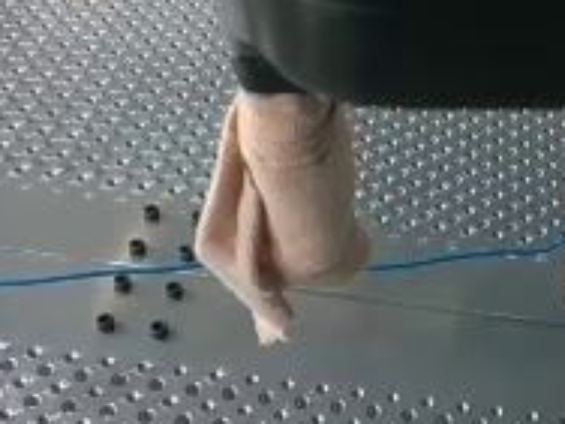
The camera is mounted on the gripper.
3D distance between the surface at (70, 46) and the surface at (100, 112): 8.4 centimeters
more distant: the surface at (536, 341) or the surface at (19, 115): The surface at (19, 115)
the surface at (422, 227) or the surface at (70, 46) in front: The surface at (422, 227)
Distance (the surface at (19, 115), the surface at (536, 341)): 39.0 centimeters
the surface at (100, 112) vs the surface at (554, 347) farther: The surface at (100, 112)
